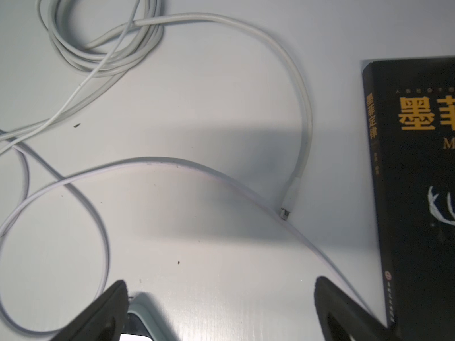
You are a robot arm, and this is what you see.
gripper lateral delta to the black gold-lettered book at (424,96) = Right by 7.1 inches
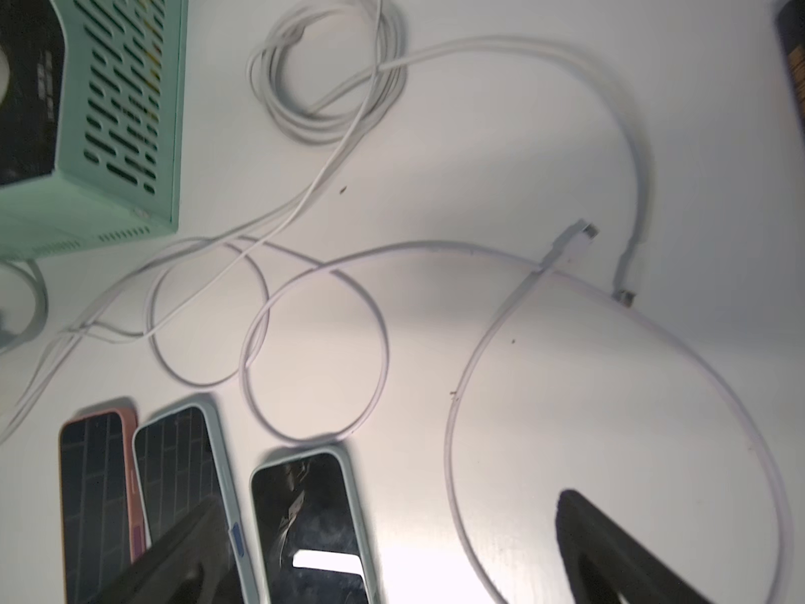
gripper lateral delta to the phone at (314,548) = Left by 1.8 inches
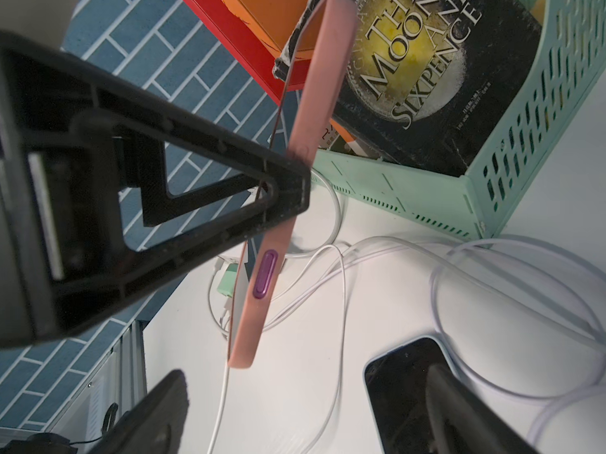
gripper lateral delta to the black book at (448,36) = Right by 4.6 inches
